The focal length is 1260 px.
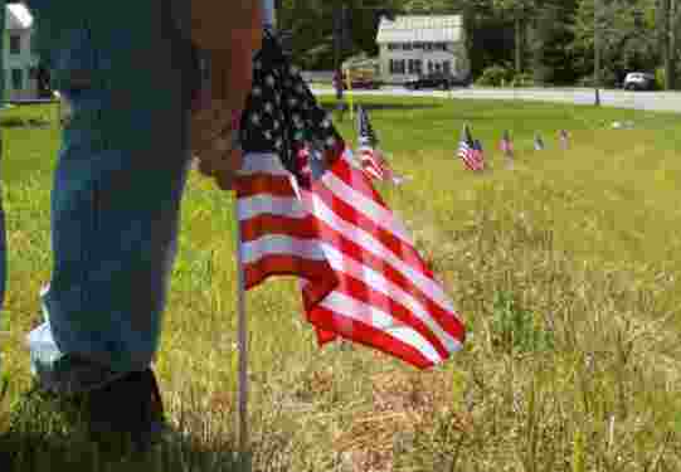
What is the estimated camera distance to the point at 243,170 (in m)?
2.44

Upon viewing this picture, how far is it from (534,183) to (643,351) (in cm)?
988

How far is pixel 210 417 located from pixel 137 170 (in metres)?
0.61

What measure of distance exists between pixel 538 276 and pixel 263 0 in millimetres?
3820

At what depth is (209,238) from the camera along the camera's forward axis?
19.3 ft

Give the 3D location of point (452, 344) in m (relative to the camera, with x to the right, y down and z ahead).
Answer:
(0.23, 0.22, 2.59)

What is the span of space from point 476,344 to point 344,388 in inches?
30.4

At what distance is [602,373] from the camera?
376 centimetres

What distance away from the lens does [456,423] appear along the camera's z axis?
9.62 ft

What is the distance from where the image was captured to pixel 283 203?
2430 millimetres

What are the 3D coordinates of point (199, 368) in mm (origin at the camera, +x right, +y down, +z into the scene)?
(-362, 339, 3243)

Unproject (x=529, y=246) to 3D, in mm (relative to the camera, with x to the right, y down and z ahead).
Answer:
(1153, 61, 7667)

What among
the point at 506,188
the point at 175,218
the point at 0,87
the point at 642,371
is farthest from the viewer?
the point at 506,188

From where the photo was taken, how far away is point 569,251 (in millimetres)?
8822

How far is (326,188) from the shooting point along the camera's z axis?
99.1 inches

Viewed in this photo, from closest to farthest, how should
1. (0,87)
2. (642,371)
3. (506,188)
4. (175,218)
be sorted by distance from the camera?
(0,87) → (175,218) → (642,371) → (506,188)

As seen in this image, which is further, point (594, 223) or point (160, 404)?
point (594, 223)

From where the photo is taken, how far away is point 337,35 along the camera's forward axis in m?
67.5

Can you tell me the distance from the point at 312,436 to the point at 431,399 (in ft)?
1.63

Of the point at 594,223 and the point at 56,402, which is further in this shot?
the point at 594,223

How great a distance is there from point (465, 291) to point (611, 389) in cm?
146

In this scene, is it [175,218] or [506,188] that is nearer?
[175,218]

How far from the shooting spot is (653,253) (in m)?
13.5
